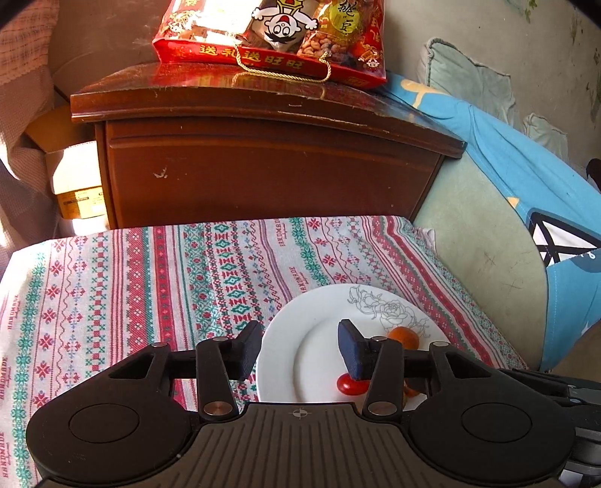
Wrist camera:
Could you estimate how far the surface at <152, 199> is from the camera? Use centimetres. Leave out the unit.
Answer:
27.9
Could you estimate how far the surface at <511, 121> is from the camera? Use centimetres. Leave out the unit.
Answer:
62.5
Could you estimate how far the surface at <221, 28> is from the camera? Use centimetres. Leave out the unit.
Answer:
30.8
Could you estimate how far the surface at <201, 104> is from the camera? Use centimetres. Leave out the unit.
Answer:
21.3
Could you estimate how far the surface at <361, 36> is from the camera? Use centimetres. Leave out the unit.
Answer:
35.5
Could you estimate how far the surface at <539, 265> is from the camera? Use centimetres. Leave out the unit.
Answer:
25.1
